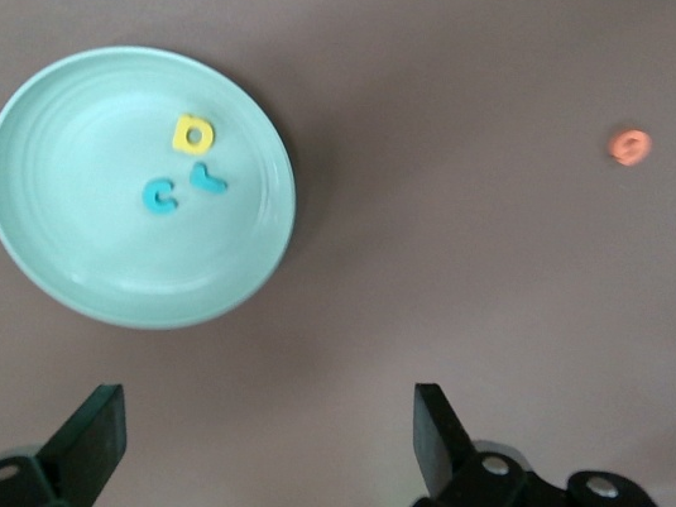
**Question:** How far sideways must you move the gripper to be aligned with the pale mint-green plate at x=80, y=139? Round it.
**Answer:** left by 0.14 m

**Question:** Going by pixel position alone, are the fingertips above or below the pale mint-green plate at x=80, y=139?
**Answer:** below

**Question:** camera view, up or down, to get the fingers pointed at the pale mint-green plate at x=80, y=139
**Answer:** up

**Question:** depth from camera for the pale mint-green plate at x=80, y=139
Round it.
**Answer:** 0.32 m

